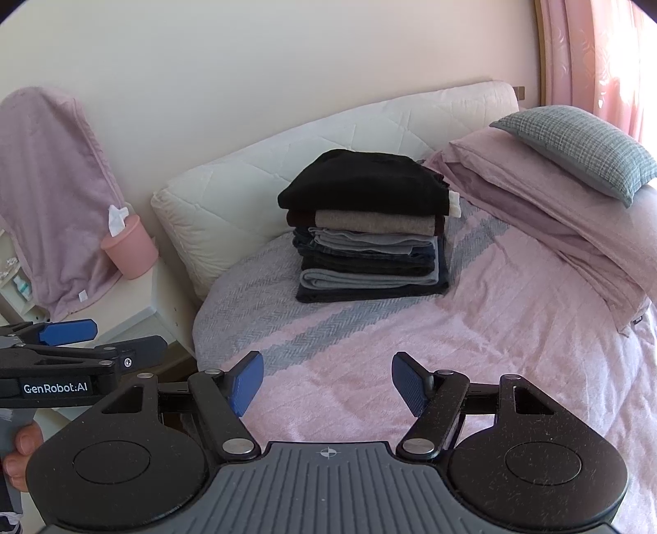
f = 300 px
[request] Given the spot at (389, 315) and the spot at (529, 442), return the one closer to the camera.
[reply] I'd say the spot at (529, 442).
[request] Say the depth of the spot at (296, 346).
[reply] 51.2cm or so.
[request] I need to know: is the spot at (421, 339) over 33cm from the camera? Reply YES or NO.
[reply] YES
[request] Depth check: which is nearer the camera, the spot at (511, 400) or the spot at (388, 179)?
[reply] That would be the spot at (511, 400).
[request] Give me the direct distance from the spot at (511, 400) to the spot at (389, 315).
[reply] Estimated: 46.5cm.
[request] For this image, determine the depth of the spot at (184, 150).
[reply] Estimated at 70.3cm.
[request] distance the spot at (388, 179) and the spot at (184, 150)
[reply] I get 55.7cm.
